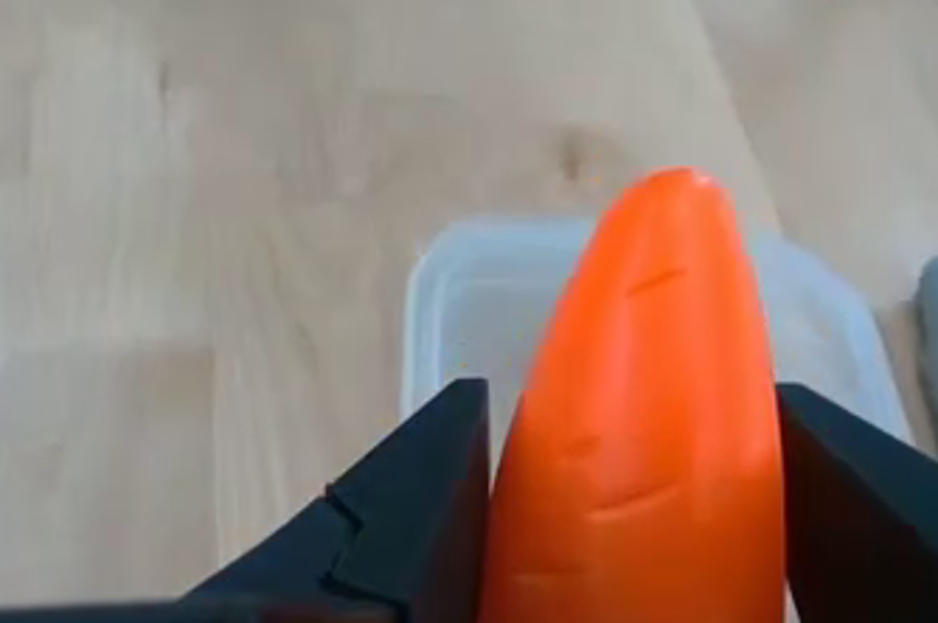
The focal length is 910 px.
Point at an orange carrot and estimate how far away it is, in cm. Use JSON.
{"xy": [633, 579], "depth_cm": 8.6}
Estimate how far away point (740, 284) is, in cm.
9.9
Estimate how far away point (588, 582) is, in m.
0.087
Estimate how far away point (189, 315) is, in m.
0.237
